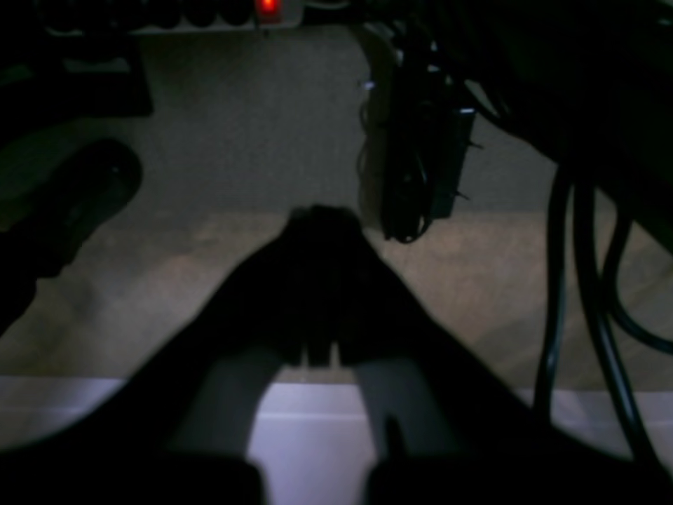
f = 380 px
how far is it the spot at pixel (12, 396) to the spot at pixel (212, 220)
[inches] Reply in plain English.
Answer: Taking depth into account, the spot at pixel (12, 396) and the spot at pixel (212, 220) are 29.2in apart.
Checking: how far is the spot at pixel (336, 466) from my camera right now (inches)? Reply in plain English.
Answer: Seen from the camera, the spot at pixel (336, 466) lies at a depth of 34.2in.
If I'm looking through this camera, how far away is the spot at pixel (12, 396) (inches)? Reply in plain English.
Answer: The estimated depth of the spot at pixel (12, 396) from the camera is 35.8in.
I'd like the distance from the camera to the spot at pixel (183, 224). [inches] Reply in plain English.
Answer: In camera coordinates, the spot at pixel (183, 224) has a depth of 29.3in.
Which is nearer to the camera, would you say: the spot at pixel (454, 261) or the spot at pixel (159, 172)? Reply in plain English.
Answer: From the camera's viewpoint, the closer of the spot at pixel (454, 261) and the spot at pixel (159, 172) is the spot at pixel (159, 172).
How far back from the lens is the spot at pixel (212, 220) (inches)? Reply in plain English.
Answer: Along the camera's viewing axis, the spot at pixel (212, 220) is 29.1in out.
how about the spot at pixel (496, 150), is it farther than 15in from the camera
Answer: Yes
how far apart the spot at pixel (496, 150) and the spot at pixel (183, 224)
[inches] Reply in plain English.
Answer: A straight line from the spot at pixel (496, 150) to the spot at pixel (183, 224) would be 23.6in long.
